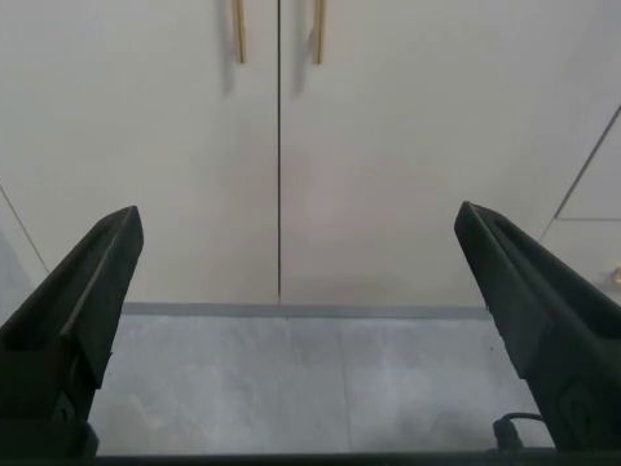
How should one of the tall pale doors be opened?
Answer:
Grasp its handle securely and pull gently, keeping the door's path clear.
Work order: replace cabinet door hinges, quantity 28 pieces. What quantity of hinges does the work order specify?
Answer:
28 pieces
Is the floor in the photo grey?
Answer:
Yes, it is grey.
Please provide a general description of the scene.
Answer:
The view shows a pair of pale cabinet doors with slender gold-toned handles, standing above a grey floor. Two dark gripper fingers extend into the view from the left and right sides. A small black object with a cable-like end lies near the lower right.
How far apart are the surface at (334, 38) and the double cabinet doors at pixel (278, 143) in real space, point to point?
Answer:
14.4 cm
